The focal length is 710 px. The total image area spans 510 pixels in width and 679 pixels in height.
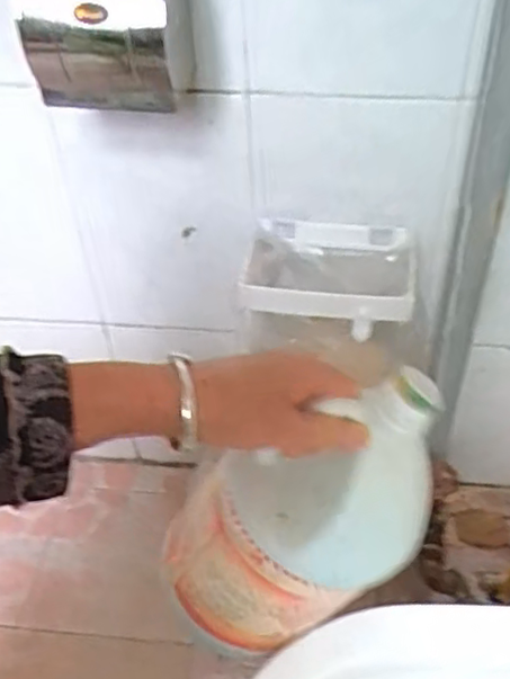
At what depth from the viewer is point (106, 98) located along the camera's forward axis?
65.8 cm

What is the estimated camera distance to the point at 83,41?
64.0 cm

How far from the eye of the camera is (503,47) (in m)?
0.602

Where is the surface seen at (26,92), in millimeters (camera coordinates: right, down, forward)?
(-232, -246, 786)

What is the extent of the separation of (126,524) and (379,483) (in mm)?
678

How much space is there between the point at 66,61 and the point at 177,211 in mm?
216

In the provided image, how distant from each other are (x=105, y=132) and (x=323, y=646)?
0.579 metres

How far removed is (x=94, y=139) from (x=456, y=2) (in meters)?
0.393

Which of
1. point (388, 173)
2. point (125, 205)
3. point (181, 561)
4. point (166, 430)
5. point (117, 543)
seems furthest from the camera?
point (117, 543)

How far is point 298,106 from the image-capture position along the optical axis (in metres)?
0.745

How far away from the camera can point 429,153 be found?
751mm

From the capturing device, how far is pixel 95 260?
0.900 meters

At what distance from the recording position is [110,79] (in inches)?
26.21

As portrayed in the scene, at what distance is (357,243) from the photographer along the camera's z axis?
82.1 cm

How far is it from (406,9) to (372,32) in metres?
0.034

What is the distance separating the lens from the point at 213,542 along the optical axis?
50.9 centimetres

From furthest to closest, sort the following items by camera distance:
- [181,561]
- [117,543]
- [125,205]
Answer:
[117,543] → [125,205] → [181,561]

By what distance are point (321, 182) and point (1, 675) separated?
28.52 inches

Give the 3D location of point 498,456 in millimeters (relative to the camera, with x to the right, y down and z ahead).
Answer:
(367, 177, 1043)

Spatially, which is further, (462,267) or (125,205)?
(125,205)

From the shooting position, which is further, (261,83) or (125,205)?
(125,205)

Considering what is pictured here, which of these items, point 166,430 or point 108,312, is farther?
point 108,312

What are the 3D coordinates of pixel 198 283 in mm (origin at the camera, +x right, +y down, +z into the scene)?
(-66, -64, 877)
